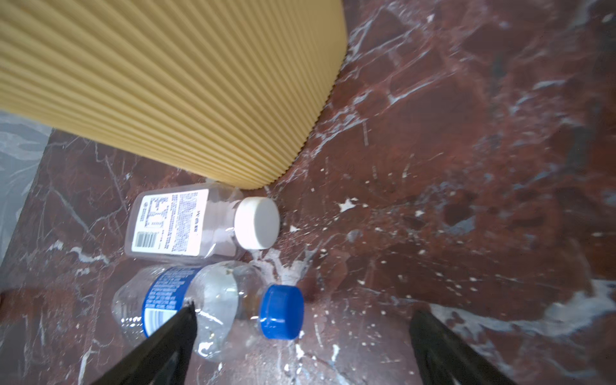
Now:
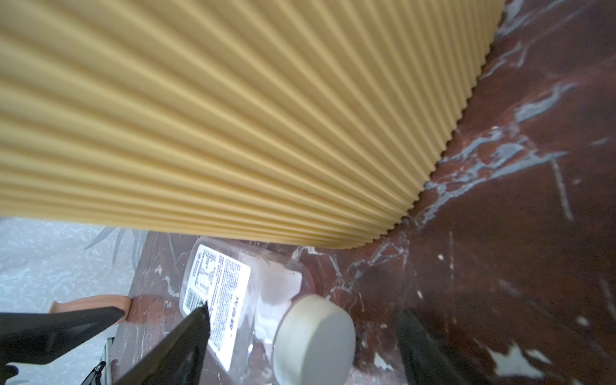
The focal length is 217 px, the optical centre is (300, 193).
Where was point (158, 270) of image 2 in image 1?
[55, 247]
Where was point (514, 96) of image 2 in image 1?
[353, 92]
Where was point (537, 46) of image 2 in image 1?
[362, 70]
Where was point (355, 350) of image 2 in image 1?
[279, 227]
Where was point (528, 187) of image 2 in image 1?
[355, 133]
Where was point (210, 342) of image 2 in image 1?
[174, 246]
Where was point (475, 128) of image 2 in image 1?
[338, 106]
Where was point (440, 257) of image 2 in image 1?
[322, 170]
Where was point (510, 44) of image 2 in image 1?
[353, 67]
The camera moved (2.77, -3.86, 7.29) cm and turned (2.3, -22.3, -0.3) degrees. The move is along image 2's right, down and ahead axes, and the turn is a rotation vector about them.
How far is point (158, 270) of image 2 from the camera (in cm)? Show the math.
Match in image 1: (55, 247)
Lens distortion: small
Corrected for the turn = (55, 247) rotated by (-2.3, 22.3, 0.3) degrees = (192, 240)
Parallax in x = 192 - 158 = 34 px
Pixels from centre = 192 - 300 = -108 px
Depth = (focal length · move right - pixels from centre · move ahead) / parallax = (217 · 2.77 - (-108) · 7.29) / 34 = (601.09 - (-787.32)) / 34 = 1388.41 / 34 = 40.8 cm
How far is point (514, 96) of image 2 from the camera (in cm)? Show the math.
Match in image 1: (353, 92)
Lens distortion: small, but non-square pixels can throw off triangulation
Estimated depth ≈ 9.3 cm
